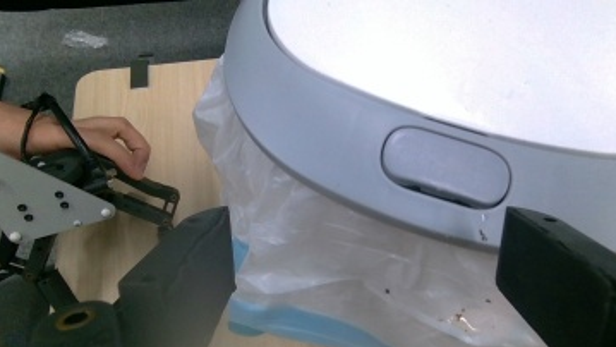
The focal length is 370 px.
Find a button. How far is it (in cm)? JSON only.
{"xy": [438, 165], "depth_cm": 11.8}
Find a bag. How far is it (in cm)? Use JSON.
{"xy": [356, 287], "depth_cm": 15.4}
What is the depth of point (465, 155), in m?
0.120
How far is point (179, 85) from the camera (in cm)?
44.9
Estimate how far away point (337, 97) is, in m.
0.126
